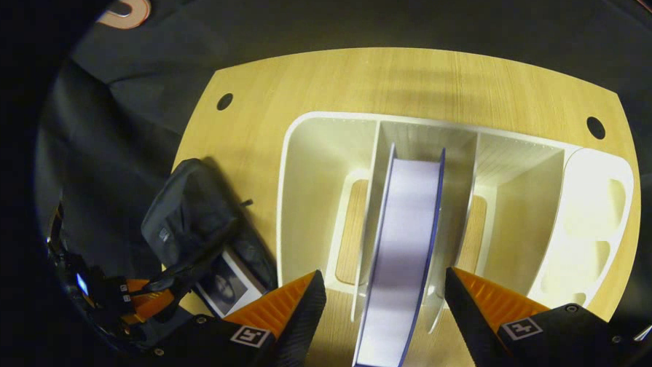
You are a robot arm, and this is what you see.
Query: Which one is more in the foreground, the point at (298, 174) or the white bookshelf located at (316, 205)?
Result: The point at (298, 174)
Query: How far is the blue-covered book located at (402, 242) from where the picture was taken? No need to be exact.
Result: 4 in
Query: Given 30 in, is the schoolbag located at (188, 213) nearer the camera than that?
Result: Yes
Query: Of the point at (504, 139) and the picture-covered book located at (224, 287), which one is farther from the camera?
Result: The picture-covered book located at (224, 287)
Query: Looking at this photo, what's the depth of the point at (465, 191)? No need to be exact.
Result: 6 in
